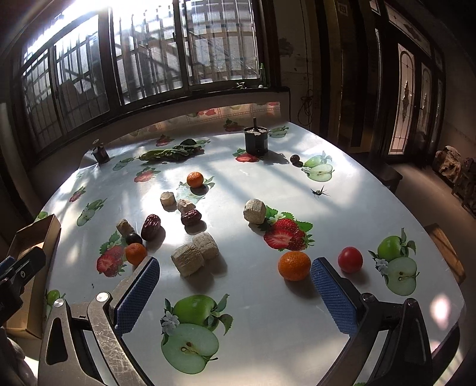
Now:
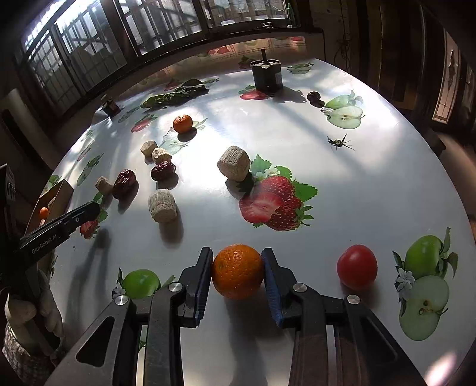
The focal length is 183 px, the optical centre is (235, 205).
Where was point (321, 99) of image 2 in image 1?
[300, 160]
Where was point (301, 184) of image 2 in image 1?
[301, 222]
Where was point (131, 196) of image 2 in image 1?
[158, 237]
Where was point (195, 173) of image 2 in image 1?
[220, 220]
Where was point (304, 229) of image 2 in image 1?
[310, 248]
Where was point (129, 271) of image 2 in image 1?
[180, 299]
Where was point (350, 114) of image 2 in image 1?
[323, 170]
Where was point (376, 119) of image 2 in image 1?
[343, 171]
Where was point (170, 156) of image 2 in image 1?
[194, 206]
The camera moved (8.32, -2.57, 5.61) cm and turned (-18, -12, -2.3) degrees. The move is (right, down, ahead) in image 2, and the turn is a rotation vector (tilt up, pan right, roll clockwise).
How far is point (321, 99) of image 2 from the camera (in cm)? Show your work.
Same point in image 1: (300, 160)
Lens distortion: too large to triangulate
Depth ≈ 25.3 cm
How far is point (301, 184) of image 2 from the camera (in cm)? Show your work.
Same point in image 1: (301, 222)
Lens distortion: small
Corrected for the turn = (301, 222) rotated by (18, 12, 2.3) degrees = (351, 166)
Shift in x = 351 - 301 = 50 px
Pixels from centre = 351 - 235 = 116 px
Depth = (focal length × move right - pixels from centre × move ahead) / shift = (183 × 8.32 - 116 × 5.61) / 50 = (1522.56 - 650.76) / 50 = 871.8 / 50 = 17.4 cm
